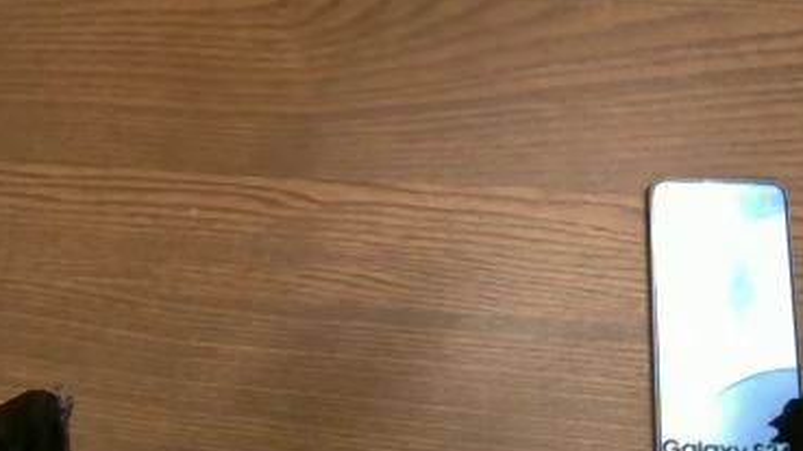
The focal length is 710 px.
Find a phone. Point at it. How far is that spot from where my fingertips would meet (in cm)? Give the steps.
Where the fingertips would meet: pixel (403, 433), depth ≈ 9.5 cm
Phone: pixel (725, 334), depth ≈ 37.9 cm
Forward = object depth − fingertip depth = 37.9 − 9.5 = 28.4 cm
Right of the fingertips ≈ 17.0 cm
Down from the fingertips ≈ 4.8 cm
Distance = √(forward² + right² + down²) = √(28.4² + 17.0² + 4.8²) = 33.4 cm
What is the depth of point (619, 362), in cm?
38.3
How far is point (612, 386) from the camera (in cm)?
38.1
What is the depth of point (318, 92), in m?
0.43
